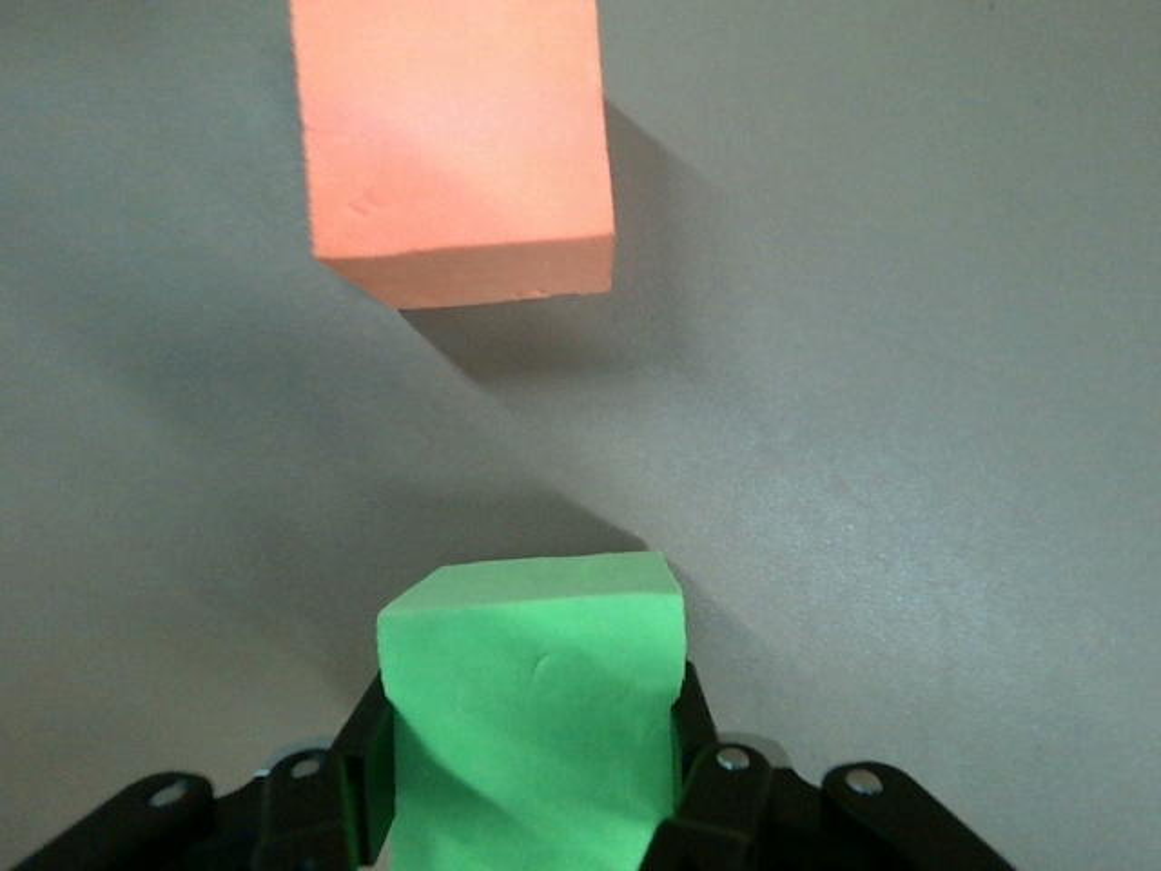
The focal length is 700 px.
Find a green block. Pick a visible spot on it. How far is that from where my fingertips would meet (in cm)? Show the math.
Where the fingertips would meet: at (538, 693), depth ≈ 16.4 cm
Green block: at (534, 672), depth ≈ 13.3 cm
Ahead = object depth - fingertip depth = 13.3 - 16.4 = -3.1 cm
Right of the fingertips ≈ 0.1 cm
Down from the fingertips ≈ -1.5 cm
Distance = √(ahead² + right² + down²) = √((-3.1)² + 0.1² + (-1.5)²) = 3.4 cm
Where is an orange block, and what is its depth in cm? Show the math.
Position in the image: (454, 113)
Opposite edges: (306, 158), (605, 134)
Apparent span = √((605 - 306)² + (158 - 134)²) = 300 px
Real span ≈ 6.2 cm
Distance from the camera = focal length × real span / apparent span = 700 × 6.2 / 300 = 14.5 cm
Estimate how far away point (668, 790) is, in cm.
13.2
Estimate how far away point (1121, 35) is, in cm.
19.4
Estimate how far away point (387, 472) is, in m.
0.202
